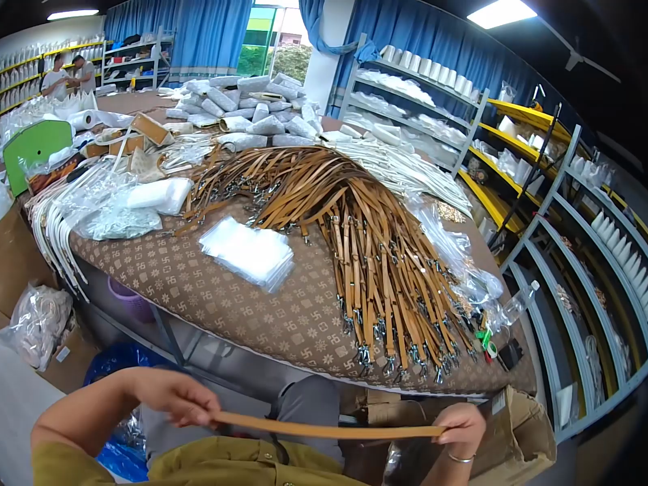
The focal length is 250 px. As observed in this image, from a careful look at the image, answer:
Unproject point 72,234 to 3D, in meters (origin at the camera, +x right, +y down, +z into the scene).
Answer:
(-0.718, -0.030, 0.441)

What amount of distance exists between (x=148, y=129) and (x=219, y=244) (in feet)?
2.238

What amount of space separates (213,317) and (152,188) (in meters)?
0.417

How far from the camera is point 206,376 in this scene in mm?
839

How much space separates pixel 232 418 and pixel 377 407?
0.801m

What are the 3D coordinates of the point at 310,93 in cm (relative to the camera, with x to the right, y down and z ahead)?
(-15.7, -252.3, 365.8)

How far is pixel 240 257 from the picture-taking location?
0.554 metres

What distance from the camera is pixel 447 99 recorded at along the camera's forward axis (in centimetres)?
353.8

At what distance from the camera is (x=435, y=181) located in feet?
4.559

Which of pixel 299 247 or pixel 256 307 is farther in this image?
pixel 299 247

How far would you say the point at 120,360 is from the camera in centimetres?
66.7

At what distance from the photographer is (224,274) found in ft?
1.739

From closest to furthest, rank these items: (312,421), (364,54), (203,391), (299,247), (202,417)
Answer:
1. (202,417)
2. (203,391)
3. (312,421)
4. (299,247)
5. (364,54)

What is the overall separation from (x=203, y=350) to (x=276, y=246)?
79.9 centimetres

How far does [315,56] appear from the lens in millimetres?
3074

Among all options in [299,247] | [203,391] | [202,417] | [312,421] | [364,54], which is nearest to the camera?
[202,417]

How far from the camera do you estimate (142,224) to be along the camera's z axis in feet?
1.762

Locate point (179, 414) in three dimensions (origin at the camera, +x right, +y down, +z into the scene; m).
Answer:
(-0.157, 0.195, 0.196)

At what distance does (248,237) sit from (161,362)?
722 millimetres

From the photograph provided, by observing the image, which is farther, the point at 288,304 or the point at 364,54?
the point at 364,54

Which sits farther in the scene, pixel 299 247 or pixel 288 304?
pixel 299 247

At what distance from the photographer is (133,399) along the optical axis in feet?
0.597

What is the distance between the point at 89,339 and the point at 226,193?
0.844 meters
